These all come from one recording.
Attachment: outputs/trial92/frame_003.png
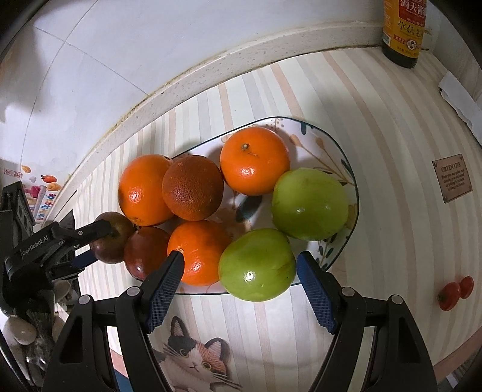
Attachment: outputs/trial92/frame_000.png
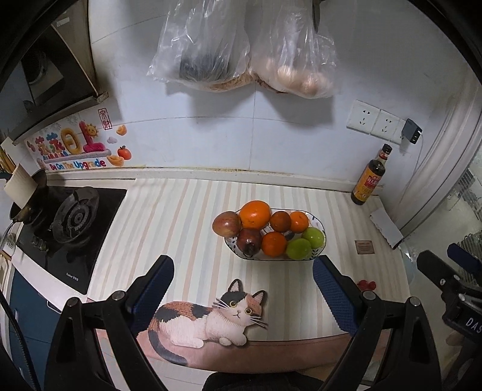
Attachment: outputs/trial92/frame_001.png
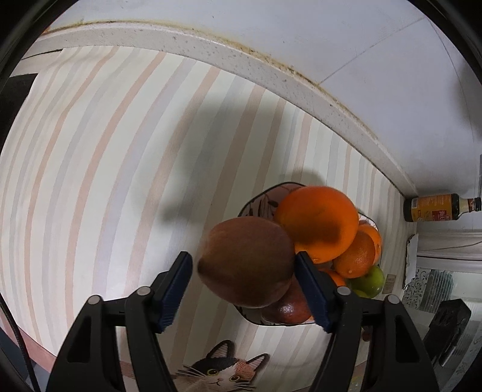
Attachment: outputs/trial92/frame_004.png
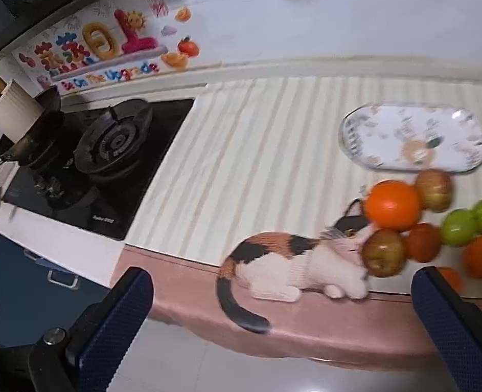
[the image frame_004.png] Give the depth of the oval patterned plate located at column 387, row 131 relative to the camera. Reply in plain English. Depth: 52.2 centimetres.
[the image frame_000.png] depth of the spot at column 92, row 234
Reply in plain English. Around 45.3 centimetres.
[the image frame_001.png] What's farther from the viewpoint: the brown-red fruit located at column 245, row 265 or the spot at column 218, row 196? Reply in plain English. The farther one is the spot at column 218, row 196.
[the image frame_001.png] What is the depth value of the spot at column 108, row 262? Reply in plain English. The camera is 14.2 centimetres from the spot at column 108, row 262.
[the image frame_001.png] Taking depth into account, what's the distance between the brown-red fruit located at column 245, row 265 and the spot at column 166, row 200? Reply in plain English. About 11.1 centimetres.
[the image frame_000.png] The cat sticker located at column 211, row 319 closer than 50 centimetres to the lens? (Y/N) Y.
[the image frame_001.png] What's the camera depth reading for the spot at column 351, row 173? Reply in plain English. That's 26.1 centimetres.
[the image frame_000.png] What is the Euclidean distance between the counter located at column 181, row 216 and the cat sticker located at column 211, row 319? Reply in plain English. Estimated: 30.0 centimetres.
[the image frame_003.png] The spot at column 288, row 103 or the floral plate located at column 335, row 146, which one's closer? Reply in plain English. I'd say the floral plate located at column 335, row 146.
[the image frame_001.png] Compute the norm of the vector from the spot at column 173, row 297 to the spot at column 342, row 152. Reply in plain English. 29.3 centimetres or so.
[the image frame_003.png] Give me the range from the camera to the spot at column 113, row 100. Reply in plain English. Approximately 22.1 centimetres.
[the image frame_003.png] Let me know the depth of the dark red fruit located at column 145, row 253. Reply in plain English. It's 16.1 centimetres away.
